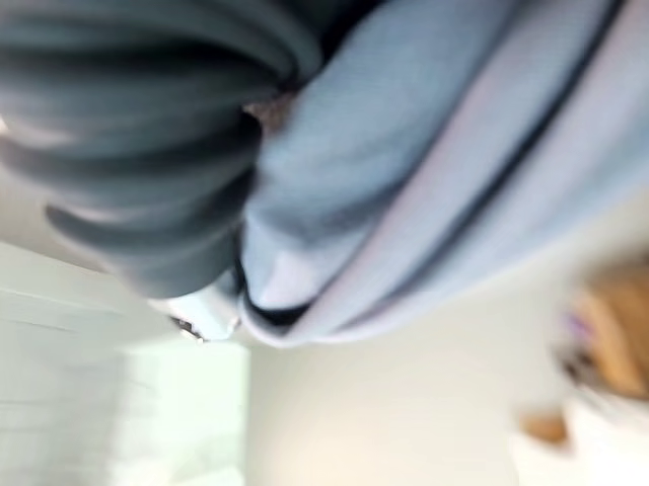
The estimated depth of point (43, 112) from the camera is 53 mm.
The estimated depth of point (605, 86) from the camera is 69 mm.
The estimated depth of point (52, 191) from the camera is 64 mm.
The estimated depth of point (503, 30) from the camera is 71 mm.
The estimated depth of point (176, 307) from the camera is 121 mm.
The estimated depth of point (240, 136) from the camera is 77 mm.
